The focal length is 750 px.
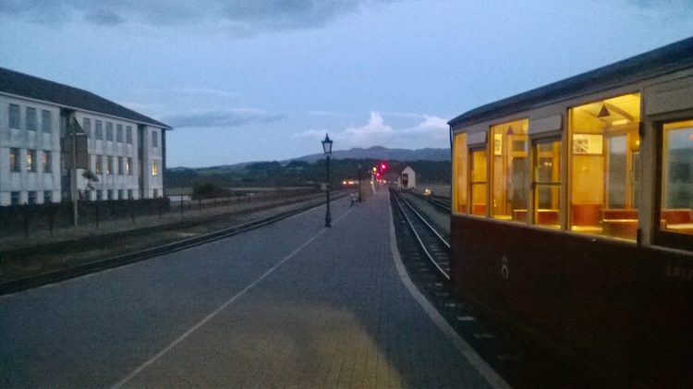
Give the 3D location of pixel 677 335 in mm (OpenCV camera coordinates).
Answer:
(2108, 900, 4781)

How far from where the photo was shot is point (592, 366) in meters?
6.17

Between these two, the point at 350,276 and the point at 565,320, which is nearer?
the point at 565,320

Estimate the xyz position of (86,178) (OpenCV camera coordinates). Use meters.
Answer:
(-17.87, -1.08, 51.62)

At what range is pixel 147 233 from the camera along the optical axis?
31859mm

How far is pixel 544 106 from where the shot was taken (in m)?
7.61

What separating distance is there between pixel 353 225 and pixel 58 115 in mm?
24258

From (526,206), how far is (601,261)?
7.16 feet

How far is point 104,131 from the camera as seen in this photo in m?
57.8

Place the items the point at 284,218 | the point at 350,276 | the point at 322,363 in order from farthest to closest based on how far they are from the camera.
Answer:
the point at 284,218, the point at 350,276, the point at 322,363

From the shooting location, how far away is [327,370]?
8.17 m

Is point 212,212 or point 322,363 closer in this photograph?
point 322,363

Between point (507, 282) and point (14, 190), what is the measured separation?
40.5 m

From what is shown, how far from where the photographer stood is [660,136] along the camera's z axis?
5.37 meters

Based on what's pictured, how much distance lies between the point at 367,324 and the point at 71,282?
7.88 meters

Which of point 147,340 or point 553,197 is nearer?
point 553,197

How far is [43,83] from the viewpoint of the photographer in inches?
2083

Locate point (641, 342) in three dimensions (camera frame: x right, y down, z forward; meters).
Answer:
(2.08, 1.04, 5.29)

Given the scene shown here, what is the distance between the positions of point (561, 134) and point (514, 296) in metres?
2.07

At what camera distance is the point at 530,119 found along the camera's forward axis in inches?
318

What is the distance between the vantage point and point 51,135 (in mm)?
48594

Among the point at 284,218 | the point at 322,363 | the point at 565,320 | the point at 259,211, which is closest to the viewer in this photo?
the point at 565,320

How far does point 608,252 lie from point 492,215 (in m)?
3.53
